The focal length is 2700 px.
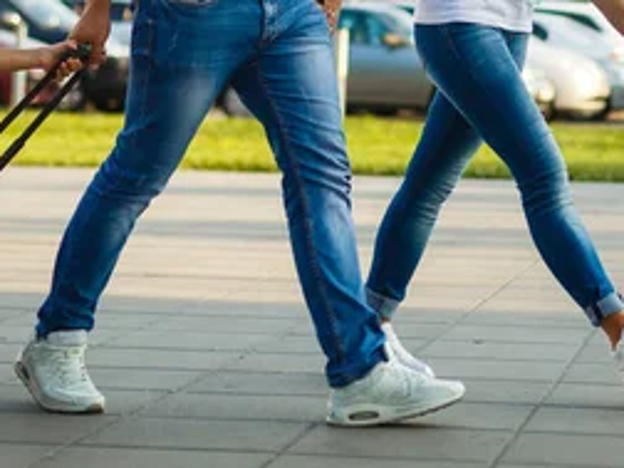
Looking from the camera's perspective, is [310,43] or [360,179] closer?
[310,43]

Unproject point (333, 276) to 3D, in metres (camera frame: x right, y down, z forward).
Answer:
(0.05, 0.09, 6.01)

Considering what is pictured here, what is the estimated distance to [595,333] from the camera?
8.02 metres

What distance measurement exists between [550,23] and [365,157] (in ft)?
44.1

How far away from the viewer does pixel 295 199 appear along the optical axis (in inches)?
237

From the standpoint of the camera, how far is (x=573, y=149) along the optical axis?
69.8ft

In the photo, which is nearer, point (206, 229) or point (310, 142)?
point (310, 142)

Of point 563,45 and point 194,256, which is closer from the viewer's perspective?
point 194,256

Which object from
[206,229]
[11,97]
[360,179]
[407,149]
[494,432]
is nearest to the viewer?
[494,432]

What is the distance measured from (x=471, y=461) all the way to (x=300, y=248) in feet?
2.42

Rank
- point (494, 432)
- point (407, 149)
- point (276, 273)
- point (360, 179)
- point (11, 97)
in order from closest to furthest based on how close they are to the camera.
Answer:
point (494, 432) → point (276, 273) → point (360, 179) → point (407, 149) → point (11, 97)

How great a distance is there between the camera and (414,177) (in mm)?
6846

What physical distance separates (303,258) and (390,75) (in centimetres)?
2282

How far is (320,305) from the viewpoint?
6.02m

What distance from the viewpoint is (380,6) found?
3017cm

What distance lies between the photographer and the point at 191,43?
19.4ft

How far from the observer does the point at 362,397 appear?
596cm

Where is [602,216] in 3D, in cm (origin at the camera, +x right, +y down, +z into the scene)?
(148, -9, 1373)

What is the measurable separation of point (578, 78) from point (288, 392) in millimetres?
22826

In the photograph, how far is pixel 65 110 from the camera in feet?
94.8

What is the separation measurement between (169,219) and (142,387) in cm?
622

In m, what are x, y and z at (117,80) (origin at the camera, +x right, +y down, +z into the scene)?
(-2.07, -1.64, 28.75)

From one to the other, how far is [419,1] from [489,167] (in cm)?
1149
